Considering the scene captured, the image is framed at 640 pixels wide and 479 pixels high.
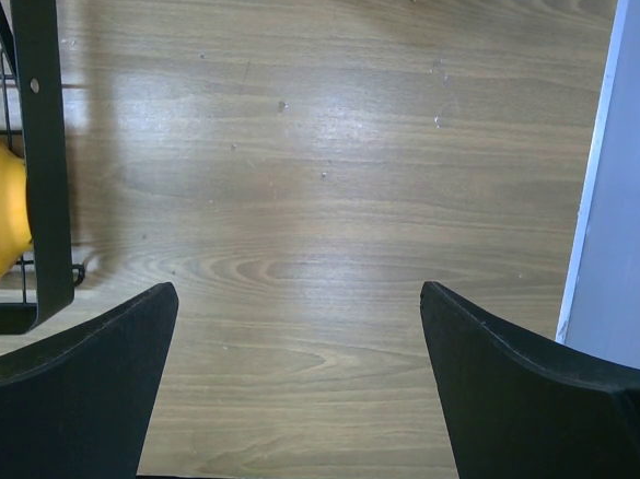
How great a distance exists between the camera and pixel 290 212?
33.4 centimetres

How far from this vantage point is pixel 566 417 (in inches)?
2.56

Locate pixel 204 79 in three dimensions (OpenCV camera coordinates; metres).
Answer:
(-0.085, -0.117, 0.311)

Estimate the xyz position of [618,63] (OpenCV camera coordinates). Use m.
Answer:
(0.230, -0.135, 0.329)

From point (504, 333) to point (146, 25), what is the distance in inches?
12.44

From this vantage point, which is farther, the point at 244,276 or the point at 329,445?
the point at 329,445

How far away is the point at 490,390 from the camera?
0.092 metres

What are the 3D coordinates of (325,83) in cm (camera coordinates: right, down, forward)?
(0.4, -11.6, 31.8)

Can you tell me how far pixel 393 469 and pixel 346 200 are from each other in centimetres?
24.5

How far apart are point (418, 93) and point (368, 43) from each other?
0.173 feet

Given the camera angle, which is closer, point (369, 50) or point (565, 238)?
point (369, 50)

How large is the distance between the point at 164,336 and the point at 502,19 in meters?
0.325

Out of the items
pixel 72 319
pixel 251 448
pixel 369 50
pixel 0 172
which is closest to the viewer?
pixel 0 172

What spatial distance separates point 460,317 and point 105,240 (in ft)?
0.973

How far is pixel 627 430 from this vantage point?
0.174 ft

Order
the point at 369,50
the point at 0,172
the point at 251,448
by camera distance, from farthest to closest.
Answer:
1. the point at 251,448
2. the point at 369,50
3. the point at 0,172

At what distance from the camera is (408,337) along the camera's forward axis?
1.181 feet

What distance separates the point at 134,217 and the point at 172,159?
5.4 cm

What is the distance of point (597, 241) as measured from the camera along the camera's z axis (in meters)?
0.354

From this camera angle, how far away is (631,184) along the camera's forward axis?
13.03 inches

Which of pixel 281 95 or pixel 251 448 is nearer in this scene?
pixel 281 95

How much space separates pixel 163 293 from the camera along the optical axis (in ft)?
0.450

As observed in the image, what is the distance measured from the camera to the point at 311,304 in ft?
1.144
